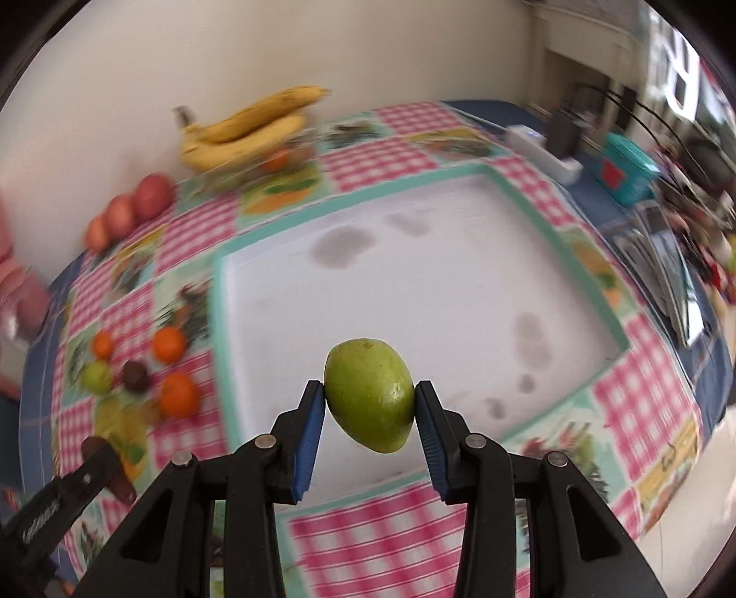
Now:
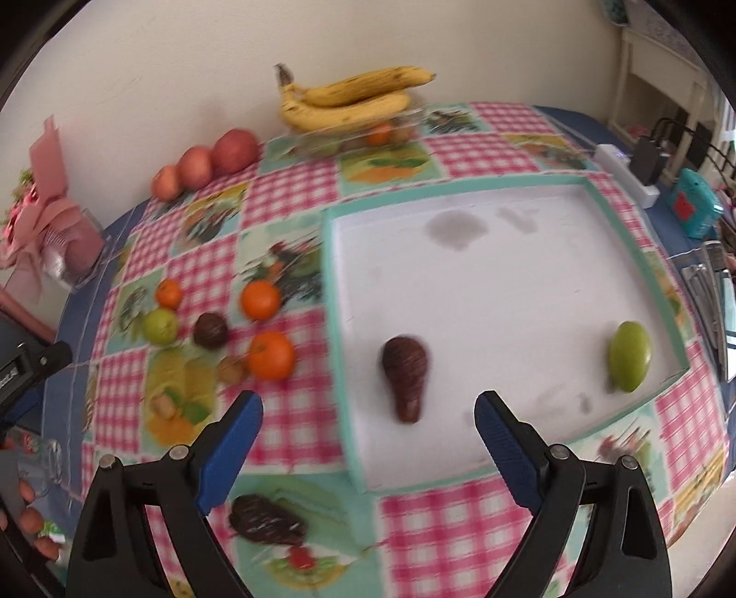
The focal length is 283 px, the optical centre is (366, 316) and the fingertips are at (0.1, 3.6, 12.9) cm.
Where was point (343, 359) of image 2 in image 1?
[234, 392]
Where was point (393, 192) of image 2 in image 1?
[282, 219]
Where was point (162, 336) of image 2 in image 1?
[99, 387]
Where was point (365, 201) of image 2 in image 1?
[255, 233]
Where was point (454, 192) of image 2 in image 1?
[341, 207]
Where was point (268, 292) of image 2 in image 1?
[173, 336]
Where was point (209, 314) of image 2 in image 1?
[132, 362]
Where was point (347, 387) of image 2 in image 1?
[239, 418]
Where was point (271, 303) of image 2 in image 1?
[176, 346]
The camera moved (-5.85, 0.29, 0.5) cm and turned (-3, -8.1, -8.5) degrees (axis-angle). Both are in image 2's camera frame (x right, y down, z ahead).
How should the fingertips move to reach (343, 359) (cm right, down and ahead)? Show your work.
Same point in image 1: (234, 392)
Lens distortion: too large to triangulate
Depth ≈ 19.2 cm
Right of the camera = (x − centre x) × depth / focal length = (343 − 366) × 19.2 / 283 = -1.6 cm
Down from the camera = (y − centre y) × depth / focal length = (359 − 316) × 19.2 / 283 = 2.9 cm
From the fingertips = (right, down, depth) − fingertips = (-1.6, 2.9, 19.2) − (0.1, 3.6, 12.9) = (-1.7, -0.7, 6.3) cm
Would the fingertips close on that exact spot? no
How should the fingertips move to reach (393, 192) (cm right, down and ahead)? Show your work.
Same point in image 1: (282, 219)
Lens distortion: too large to triangulate
Depth ≈ 23.7 cm
Right of the camera ≈ 2.4 cm
Down from the camera ≈ -11.2 cm
From the fingertips = (right, down, depth) − fingertips = (2.4, -11.2, 23.7) − (0.1, 3.6, 12.9) = (2.3, -14.8, 10.8) cm
Would the fingertips close on that exact spot? no
